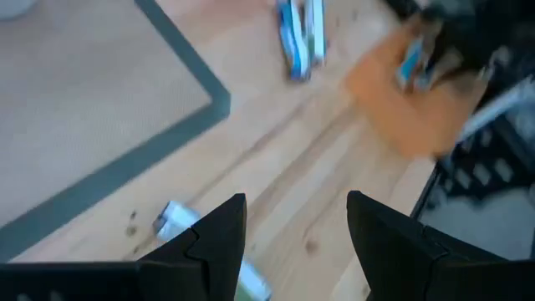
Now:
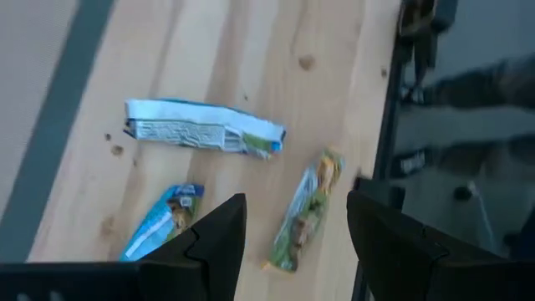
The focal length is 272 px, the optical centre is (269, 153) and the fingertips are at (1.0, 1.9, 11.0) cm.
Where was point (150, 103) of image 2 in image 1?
[185, 213]
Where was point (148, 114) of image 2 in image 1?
[179, 221]
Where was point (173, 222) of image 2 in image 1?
out of view
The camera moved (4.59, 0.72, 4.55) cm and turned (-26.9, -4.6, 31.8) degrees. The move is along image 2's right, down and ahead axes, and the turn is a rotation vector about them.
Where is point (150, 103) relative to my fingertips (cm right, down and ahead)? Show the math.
Match in image 1: (185, 213)
Lens distortion: small
Without the rotation = (185, 213) rotated by (26.9, 4.6, -31.8) degrees = (217, 118)
Shift in x = 217 - 150 = 67 px
Pixels from centre = 217 - 269 = -52 px
Depth = (focal length * move right - pixels from centre * move ahead) / shift = (272 * 4.59 - (-52) * 4.55) / 67 = (1248.48 - (-236.6)) / 67 = 1485.08 / 67 = 22.2 cm
Right of the camera = (x - centre x) * depth / focal length = (150 - 269) * 22.2 / 272 = -9.7 cm
Down from the camera = (y - centre y) * depth / focal length = (103 - 153) * 22.2 / 272 = -4.1 cm
Offset = (right, down, depth) - fingertips = (-9.7, -4.1, 22.2) - (1.0, 1.9, 11.0) = (-10.7, -6.0, 11.2) cm
Between the fingers? no
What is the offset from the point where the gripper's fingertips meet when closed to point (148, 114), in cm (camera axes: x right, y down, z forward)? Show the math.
Match in image 1: (179, 221)
Lens distortion: small
Without the rotation = (179, 221) rotated by (26.9, 4.6, -31.8) degrees = (217, 127)
Shift in x = 217 - 148 = 69 px
Pixels from centre = 217 - 269 = -52 px
Depth = (focal length * move right - pixels from centre * move ahead) / shift = (272 * 4.59 - (-52) * 4.55) / 69 = (1248.48 - (-236.6)) / 69 = 1485.08 / 69 = 21.5 cm
Right of the camera = (x - centre x) * depth / focal length = (148 - 269) * 21.5 / 272 = -9.6 cm
Down from the camera = (y - centre y) * depth / focal length = (114 - 153) * 21.5 / 272 = -3.1 cm
Offset = (right, down, depth) - fingertips = (-9.6, -3.1, 21.5) - (1.0, 1.9, 11.0) = (-10.6, -5.0, 10.5) cm
Between the fingers? no
